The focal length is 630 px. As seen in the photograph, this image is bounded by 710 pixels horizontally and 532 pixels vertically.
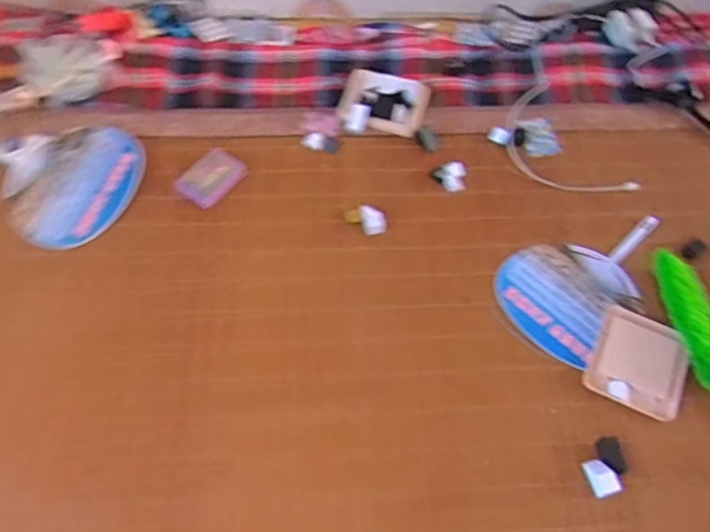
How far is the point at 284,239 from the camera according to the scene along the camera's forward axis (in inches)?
40.54

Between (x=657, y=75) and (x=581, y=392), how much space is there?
0.662 m

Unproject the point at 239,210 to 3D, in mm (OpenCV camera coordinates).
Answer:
(-190, -92, 1042)

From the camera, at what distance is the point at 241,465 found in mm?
832

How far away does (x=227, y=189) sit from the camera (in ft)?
3.564

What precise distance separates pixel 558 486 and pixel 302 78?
84.1 centimetres

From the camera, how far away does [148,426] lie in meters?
0.857

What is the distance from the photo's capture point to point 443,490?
0.822 m

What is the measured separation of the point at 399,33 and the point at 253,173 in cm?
47.7

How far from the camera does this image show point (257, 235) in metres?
1.024

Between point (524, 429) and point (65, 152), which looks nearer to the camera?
point (524, 429)

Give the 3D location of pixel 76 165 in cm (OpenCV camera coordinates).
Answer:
(-47.3, -17.2, 107.5)

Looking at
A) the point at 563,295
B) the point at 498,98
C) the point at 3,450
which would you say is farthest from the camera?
the point at 498,98

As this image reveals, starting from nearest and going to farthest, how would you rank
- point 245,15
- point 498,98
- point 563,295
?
point 563,295, point 498,98, point 245,15

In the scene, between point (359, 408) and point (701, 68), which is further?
point (701, 68)

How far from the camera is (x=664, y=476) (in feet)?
2.741

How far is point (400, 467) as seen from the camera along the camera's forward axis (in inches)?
32.85

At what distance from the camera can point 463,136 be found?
1.157 metres

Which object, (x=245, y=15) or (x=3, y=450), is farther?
(x=245, y=15)

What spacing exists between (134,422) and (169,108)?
0.602m

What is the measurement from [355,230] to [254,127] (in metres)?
0.313

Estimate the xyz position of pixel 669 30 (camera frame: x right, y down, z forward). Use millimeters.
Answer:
(609, -456, 1222)

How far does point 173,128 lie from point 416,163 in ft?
1.509
